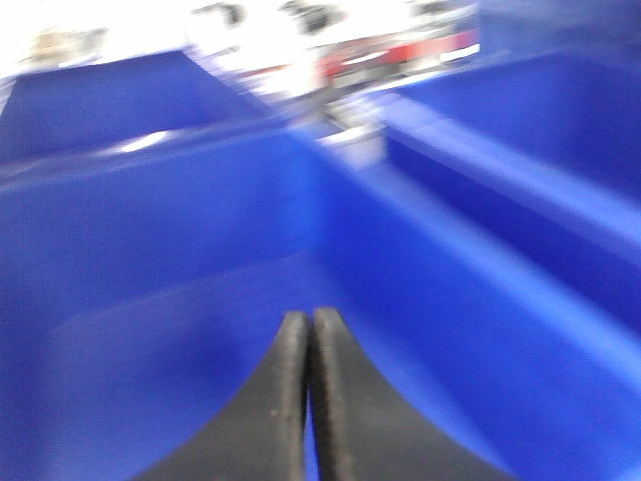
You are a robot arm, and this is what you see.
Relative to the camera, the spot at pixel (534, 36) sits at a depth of 39.6 inches.
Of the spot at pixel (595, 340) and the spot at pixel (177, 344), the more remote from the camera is the spot at pixel (177, 344).
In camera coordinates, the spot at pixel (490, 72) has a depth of 24.0 inches.
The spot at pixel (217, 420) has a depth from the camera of 2.9 inches.
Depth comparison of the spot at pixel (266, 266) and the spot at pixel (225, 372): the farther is the spot at pixel (266, 266).
